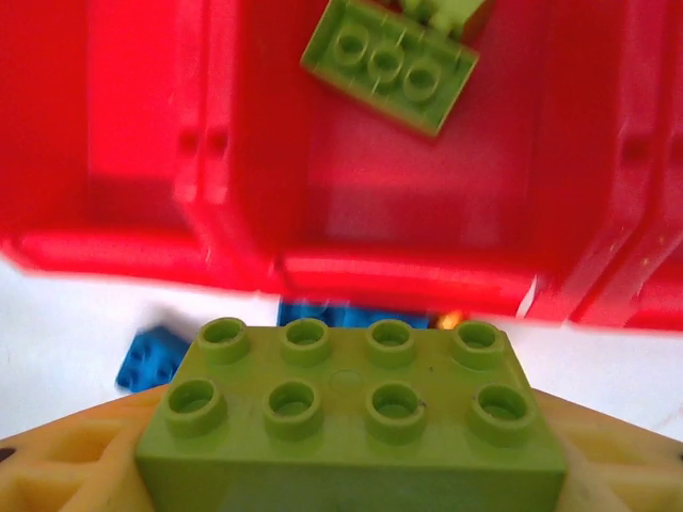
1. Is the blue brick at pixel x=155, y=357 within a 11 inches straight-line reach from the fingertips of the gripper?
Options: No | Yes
Yes
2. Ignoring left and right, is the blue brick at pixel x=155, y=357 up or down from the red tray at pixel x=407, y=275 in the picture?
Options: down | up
down
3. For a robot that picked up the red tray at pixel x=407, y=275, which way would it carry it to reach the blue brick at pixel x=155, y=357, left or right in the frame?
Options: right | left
left
